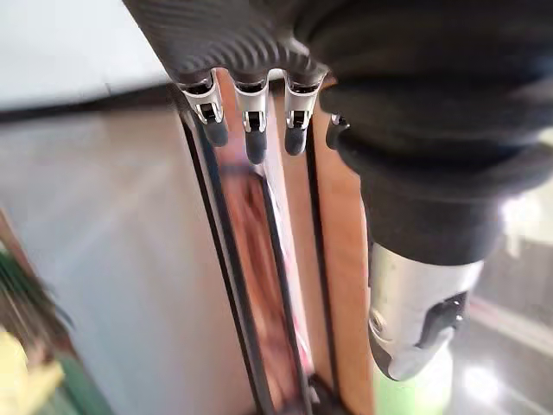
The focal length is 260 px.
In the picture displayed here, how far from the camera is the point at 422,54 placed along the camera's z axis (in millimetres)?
46

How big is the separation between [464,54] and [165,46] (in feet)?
0.248

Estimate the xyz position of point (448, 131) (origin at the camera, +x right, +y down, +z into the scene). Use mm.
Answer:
(33, -17, 52)

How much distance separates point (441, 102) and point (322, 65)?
27 mm

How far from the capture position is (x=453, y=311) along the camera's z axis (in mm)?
84

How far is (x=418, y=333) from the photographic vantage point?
3.76 inches

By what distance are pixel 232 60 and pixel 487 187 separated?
3.06 inches

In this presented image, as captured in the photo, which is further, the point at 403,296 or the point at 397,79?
the point at 403,296

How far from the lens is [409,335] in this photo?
0.098m

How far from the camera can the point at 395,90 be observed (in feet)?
0.168

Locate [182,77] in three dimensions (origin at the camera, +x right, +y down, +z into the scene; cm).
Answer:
(-3.7, -5.0, 9.5)

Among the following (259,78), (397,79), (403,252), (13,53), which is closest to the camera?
(397,79)

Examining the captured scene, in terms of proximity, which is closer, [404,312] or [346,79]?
[346,79]

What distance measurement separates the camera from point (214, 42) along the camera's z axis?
0.243 feet

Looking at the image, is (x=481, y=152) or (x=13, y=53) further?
(x=13, y=53)

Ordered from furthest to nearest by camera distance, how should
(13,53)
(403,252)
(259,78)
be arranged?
1. (13,53)
2. (259,78)
3. (403,252)

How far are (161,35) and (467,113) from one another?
78mm

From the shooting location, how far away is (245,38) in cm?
7.0

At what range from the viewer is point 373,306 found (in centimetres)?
10.2

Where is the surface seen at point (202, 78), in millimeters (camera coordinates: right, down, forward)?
(-31, -53, 100)

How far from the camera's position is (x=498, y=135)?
0.166ft
